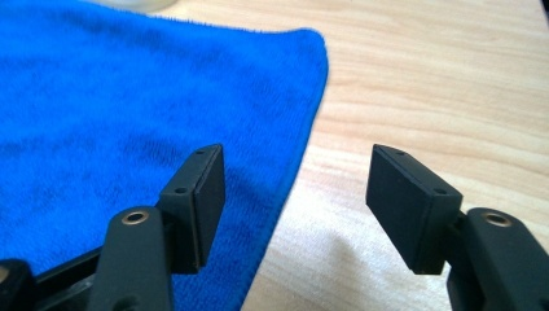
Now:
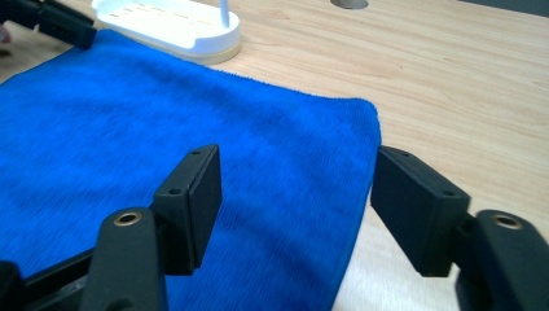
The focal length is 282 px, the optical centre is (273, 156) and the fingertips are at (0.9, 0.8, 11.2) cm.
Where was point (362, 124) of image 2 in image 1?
[308, 53]
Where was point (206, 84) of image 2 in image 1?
[139, 29]
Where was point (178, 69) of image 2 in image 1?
[107, 16]
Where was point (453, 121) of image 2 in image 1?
[404, 44]
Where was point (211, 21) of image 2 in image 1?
out of view
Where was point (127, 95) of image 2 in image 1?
[53, 47]
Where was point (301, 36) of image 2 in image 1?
out of view
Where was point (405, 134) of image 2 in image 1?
[354, 60]
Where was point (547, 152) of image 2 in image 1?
[494, 64]
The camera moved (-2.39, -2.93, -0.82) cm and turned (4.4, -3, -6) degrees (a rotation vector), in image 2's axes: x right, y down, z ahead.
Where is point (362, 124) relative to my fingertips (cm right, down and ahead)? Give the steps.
Match in image 1: (308, 53)
Lens distortion: small
With the camera's turn undone = (308, 53) rotated by (-4.4, 3, 6) degrees = (331, 81)
Disparity in y = 81 - 124 = -43 px
Pixels from centre = 81 - 156 = -75 px
Depth = (focal length * move down - pixels from centre * move ahead) / disparity = (282 * (-2.93) - (-75) * (-0.82)) / (-43) = (-826.26 - 61.5) / (-43) = -887.76 / (-43) = 20.6 cm
Right of the camera = (x - centre x) * depth / focal length = (362 - 273) * 20.6 / 282 = 6.5 cm
Down from the camera = (y - centre y) * depth / focal length = (124 - 156) * 20.6 / 282 = -2.3 cm
Offset = (right, down, depth) - fingertips = (6.5, -2.3, 20.6) - (0.9, 0.8, 11.2) = (5.6, -3.1, 9.4) cm
Would the fingertips close on that exact spot? no
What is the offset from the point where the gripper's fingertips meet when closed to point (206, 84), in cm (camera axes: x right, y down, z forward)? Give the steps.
Match in image 1: (139, 29)
Lens distortion: small
With the camera's turn undone = (139, 29) rotated by (-4.4, 3, 6) degrees = (173, 45)
Disparity in y = 45 - 84 = -39 px
Pixels from centre = 45 - 156 = -111 px
Depth = (focal length * move down - pixels from centre * move ahead) / disparity = (282 * (-2.93) - (-111) * (-0.82)) / (-39) = (-826.26 - 91.02) / (-39) = -917.28 / (-39) = 23.5 cm
Right of the camera = (x - centre x) * depth / focal length = (206 - 273) * 23.5 / 282 = -5.6 cm
Down from the camera = (y - centre y) * depth / focal length = (84 - 156) * 23.5 / 282 = -6.0 cm
Offset = (right, down, depth) - fingertips = (-5.6, -6.0, 23.5) - (0.9, 0.8, 11.2) = (-6.5, -6.8, 12.3) cm
Would the fingertips close on that exact spot? no
